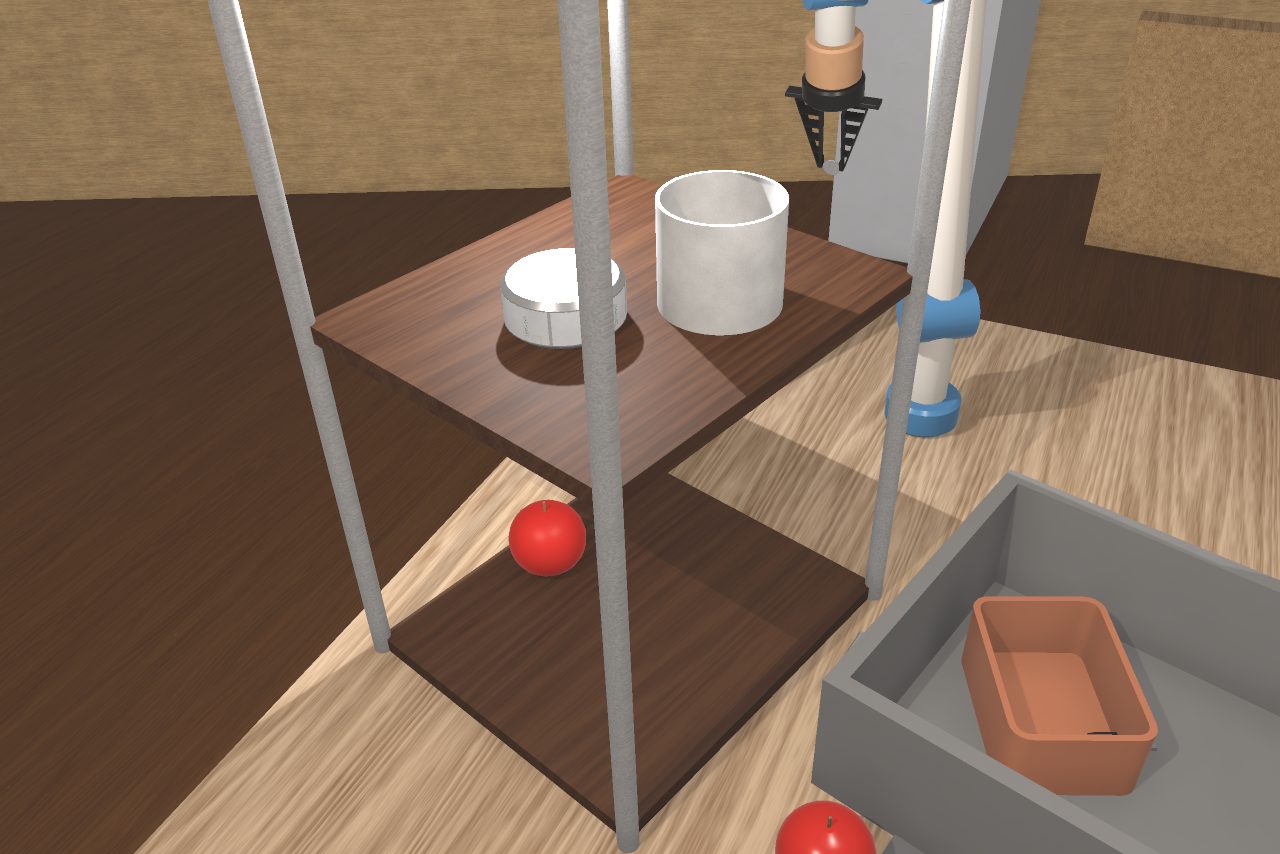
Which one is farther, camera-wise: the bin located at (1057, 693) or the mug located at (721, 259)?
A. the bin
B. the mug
A

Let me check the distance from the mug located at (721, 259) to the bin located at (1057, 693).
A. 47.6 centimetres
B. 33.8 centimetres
A

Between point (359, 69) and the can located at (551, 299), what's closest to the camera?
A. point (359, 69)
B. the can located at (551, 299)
B

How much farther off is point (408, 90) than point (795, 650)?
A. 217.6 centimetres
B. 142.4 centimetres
A

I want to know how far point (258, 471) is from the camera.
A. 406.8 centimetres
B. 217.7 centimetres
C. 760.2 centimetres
B

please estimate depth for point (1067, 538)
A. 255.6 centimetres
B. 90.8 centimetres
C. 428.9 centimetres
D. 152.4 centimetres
B

